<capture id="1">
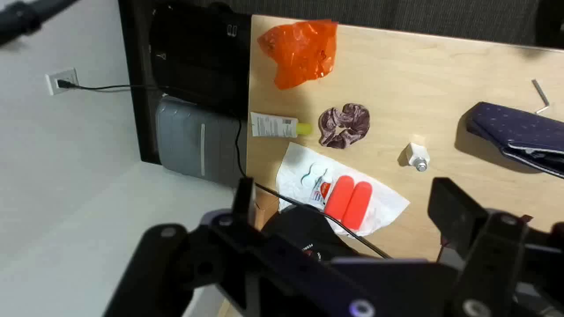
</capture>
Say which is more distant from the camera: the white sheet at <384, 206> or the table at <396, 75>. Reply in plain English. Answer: Given the white sheet at <384, 206> and the table at <396, 75>, the farther one from the lens is the white sheet.
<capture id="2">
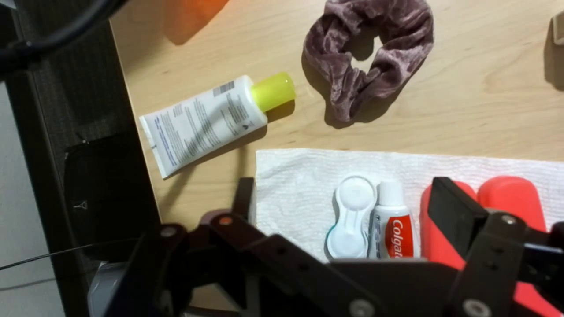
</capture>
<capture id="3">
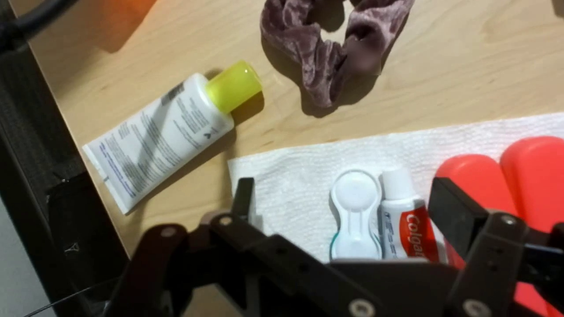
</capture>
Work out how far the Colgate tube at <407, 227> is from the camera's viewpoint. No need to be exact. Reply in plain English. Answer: The distance from the camera to the Colgate tube at <407, 227> comes out to 19cm.
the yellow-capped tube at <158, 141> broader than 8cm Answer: No.
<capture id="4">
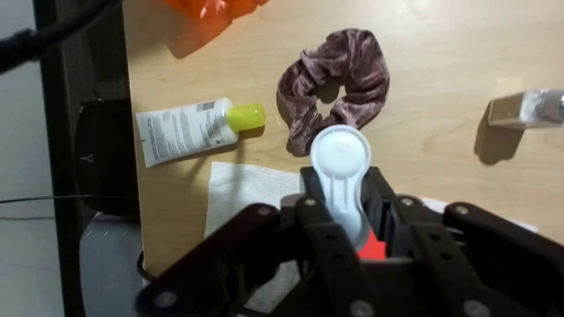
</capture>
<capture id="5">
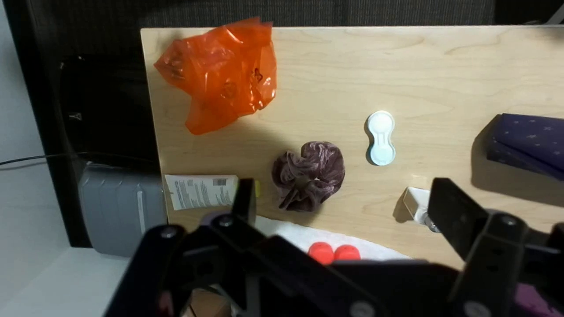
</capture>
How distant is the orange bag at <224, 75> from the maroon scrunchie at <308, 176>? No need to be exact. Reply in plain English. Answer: The segment joining the maroon scrunchie at <308, 176> and the orange bag at <224, 75> has a length of 15cm.
